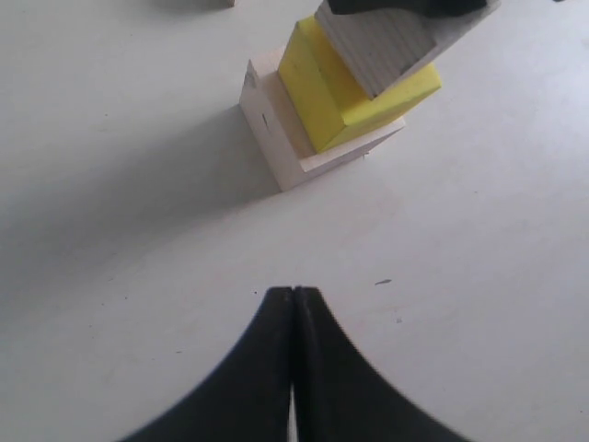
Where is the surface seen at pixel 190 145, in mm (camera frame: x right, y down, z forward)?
(-78, -43, 349)

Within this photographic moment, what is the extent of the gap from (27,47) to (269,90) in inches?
7.57

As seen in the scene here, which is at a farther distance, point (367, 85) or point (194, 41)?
point (194, 41)

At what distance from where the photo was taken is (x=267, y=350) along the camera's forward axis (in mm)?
85

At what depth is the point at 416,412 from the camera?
67 millimetres

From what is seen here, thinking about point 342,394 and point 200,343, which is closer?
point 342,394

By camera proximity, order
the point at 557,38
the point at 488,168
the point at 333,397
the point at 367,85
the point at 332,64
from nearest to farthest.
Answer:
the point at 333,397
the point at 367,85
the point at 332,64
the point at 488,168
the point at 557,38

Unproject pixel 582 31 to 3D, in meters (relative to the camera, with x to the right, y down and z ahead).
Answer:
(0.280, -0.163, 0.442)

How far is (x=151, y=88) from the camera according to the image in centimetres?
35.0

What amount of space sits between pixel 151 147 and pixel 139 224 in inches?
2.29

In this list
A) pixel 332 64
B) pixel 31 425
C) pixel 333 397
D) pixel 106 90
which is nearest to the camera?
pixel 333 397

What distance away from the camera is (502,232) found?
39.2cm

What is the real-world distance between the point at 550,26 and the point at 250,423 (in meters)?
0.492

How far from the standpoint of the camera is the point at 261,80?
0.938 ft

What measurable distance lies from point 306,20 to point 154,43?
0.172 metres

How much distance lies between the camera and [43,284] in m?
0.314

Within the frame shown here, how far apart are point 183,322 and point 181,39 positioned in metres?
0.219

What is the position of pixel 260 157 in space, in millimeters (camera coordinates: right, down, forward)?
(-25, -34, 359)

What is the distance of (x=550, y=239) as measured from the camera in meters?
0.400

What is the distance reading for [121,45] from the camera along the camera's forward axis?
35.1 cm

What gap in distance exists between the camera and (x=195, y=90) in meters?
0.357

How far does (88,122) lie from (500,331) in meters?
0.363

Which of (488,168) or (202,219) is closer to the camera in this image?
(202,219)
